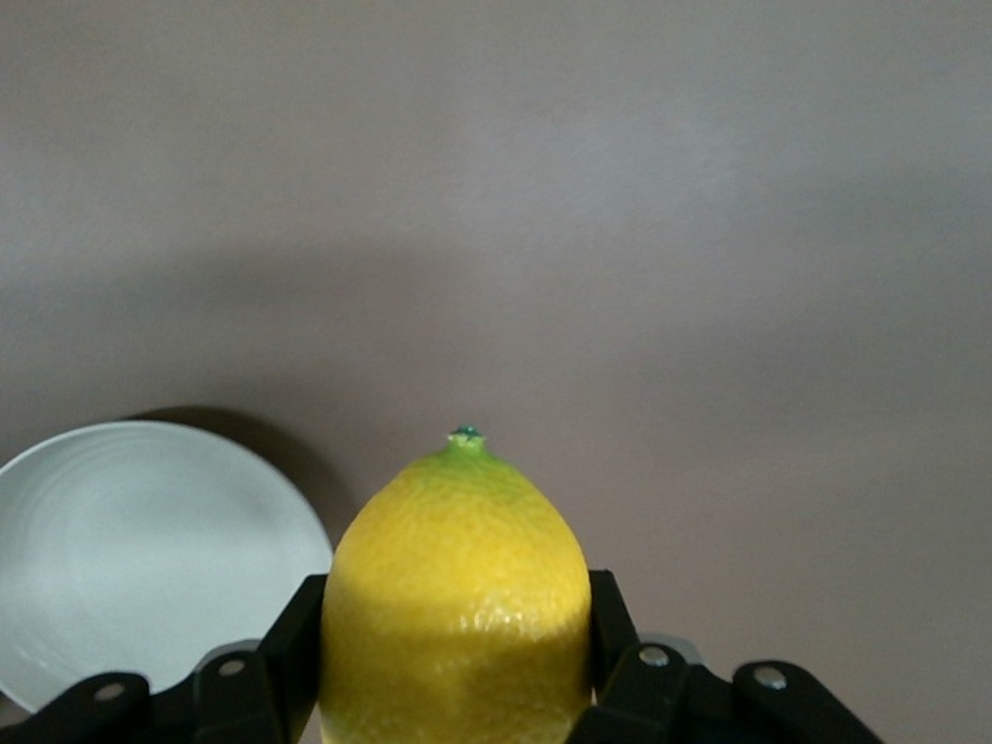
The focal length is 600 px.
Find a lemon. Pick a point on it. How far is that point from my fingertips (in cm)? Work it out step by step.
Where the fingertips would meet: pixel (460, 592), depth ≈ 16.4 cm
Lemon: pixel (456, 619), depth ≈ 10.9 cm
Ahead = object depth − fingertip depth = 10.9 − 16.4 = -5.5 cm
Right of the fingertips ≈ 0.3 cm
Down from the fingertips ≈ -1.5 cm
Distance = √(ahead² + right² + down²) = √((-5.5)² + 0.3² + (-1.5)²) = 5.7 cm
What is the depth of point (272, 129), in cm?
29.6
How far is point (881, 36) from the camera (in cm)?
32.1
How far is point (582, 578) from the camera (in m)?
0.130
